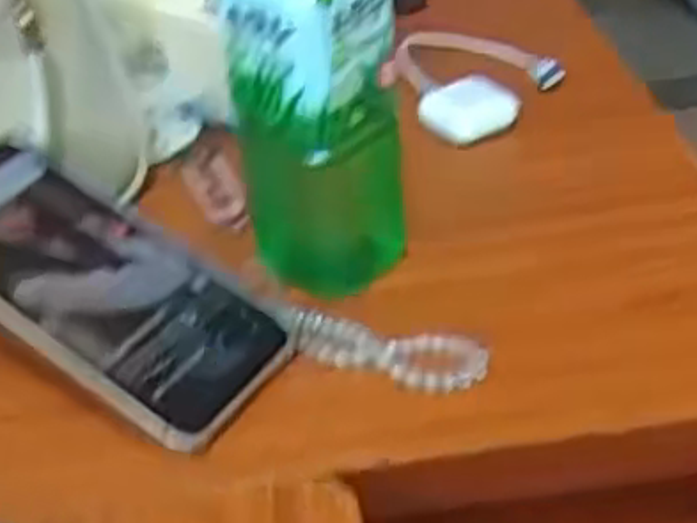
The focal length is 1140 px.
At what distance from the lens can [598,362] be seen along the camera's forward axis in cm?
46.6

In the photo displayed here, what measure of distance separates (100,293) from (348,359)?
0.11m

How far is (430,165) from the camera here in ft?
1.91

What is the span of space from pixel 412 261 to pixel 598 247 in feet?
0.28

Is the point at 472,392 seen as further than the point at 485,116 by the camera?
No

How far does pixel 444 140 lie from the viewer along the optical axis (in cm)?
60.0

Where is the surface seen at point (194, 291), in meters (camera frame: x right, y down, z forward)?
(-0.065, 0.013, 0.478)

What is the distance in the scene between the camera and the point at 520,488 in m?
0.45

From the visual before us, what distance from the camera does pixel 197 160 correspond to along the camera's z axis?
0.62 metres

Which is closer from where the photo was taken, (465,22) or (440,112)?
(440,112)

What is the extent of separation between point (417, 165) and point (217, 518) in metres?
0.24

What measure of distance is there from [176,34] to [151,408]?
0.880ft

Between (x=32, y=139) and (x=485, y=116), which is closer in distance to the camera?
(x=32, y=139)

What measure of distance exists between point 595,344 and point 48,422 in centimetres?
22.6

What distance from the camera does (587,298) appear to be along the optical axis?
1.640 ft

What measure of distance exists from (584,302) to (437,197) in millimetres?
101

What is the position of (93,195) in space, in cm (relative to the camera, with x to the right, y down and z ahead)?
(-11.5, -2.9, 50.3)

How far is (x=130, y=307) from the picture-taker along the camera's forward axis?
0.46 m

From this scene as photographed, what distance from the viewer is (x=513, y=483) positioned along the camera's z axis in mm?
445

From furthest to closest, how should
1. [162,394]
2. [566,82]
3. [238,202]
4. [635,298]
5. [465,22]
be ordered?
[465,22], [566,82], [238,202], [635,298], [162,394]

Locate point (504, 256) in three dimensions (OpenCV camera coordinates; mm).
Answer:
(72, -3, 531)

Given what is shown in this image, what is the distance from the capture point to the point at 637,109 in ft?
1.98

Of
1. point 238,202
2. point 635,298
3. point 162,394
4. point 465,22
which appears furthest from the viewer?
point 465,22
